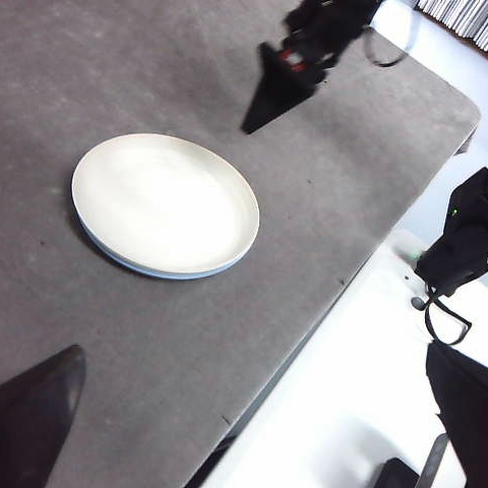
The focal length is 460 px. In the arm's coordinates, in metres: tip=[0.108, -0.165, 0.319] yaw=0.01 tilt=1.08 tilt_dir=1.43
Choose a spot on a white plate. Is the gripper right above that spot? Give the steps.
White plate: at (165, 202)
Going straight down, the gripper lands: below the picture
Gap right in the picture: about -0.034 m
Gap up in the picture: about 0.325 m
Picture right, in the arm's axes = (cos(yaw), sin(yaw)) = (cos(0.01), sin(0.01)) = (1.000, 0.010)
Picture up, in the arm's axes = (-sin(yaw), cos(yaw)) = (-0.010, 1.000)
Move = gap right * picture right + gap up * picture up = -0.034 * (1.000, 0.010) + 0.325 * (-0.010, 1.000) = (-0.037, 0.325) m
Target = tip + move = (0.108, -0.165) + (-0.037, 0.325) = (0.071, 0.160) m
Distance to move = sqrt((-0.037)^2 + 0.325^2) = 0.327 m
Lined up (within 0.02 m)? 0.327 >= 0.02, so no
